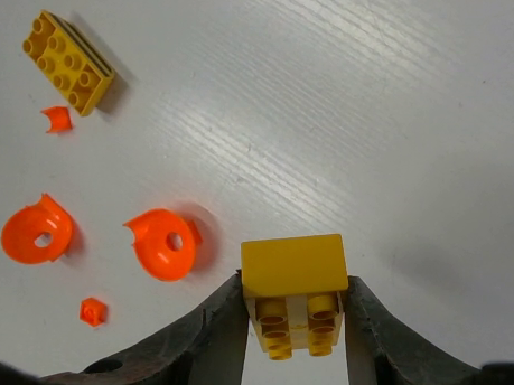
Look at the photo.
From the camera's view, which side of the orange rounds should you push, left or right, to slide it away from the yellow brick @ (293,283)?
right
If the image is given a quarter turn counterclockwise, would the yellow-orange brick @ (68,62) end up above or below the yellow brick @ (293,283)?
below
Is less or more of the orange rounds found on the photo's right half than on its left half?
less
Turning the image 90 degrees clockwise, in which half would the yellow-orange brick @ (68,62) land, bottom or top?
top
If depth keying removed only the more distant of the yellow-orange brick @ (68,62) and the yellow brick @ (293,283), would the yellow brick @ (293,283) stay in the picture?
yes
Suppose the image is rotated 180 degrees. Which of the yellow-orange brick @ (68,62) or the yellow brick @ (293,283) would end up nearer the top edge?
the yellow brick
